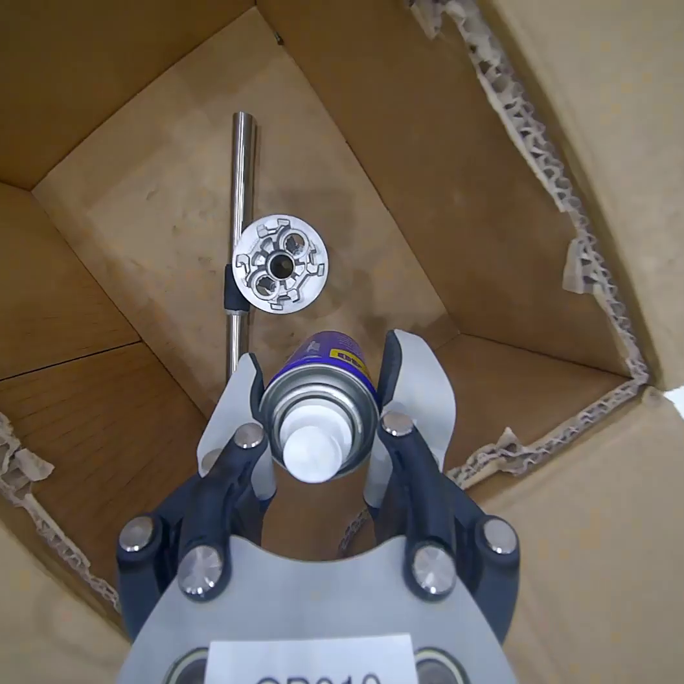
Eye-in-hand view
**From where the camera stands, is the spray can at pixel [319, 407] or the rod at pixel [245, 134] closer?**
It looks like the spray can is nearer.

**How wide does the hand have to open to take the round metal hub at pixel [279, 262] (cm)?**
Looks like 5.7 cm.

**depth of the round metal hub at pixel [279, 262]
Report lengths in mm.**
Its depth is about 191 mm.

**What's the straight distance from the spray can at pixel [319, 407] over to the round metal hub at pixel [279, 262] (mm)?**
~121 mm

